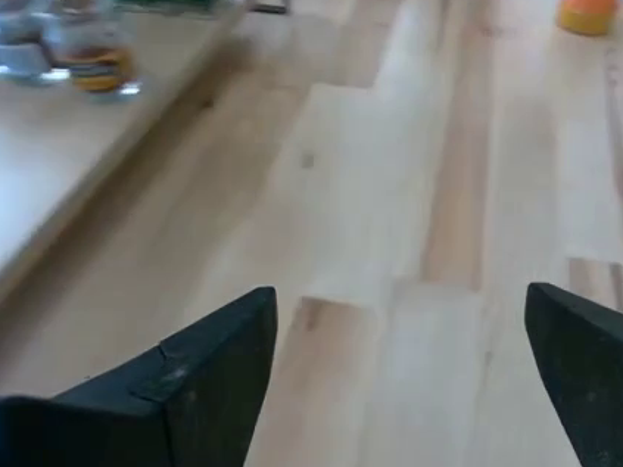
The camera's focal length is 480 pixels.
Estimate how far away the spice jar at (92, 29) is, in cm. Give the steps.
Real size ≈ 3.8 cm
Endpoints: (46, 42), (119, 22)
Size in the image = sqrt((119 - 46)^2 + (42 - 22)^2) = 76 px
Distance = focal length * real size / size in the image = 480 * 3.8 / 76 = 24.0 cm
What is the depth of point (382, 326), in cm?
23.0
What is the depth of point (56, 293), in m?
0.243
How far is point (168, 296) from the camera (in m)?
0.242
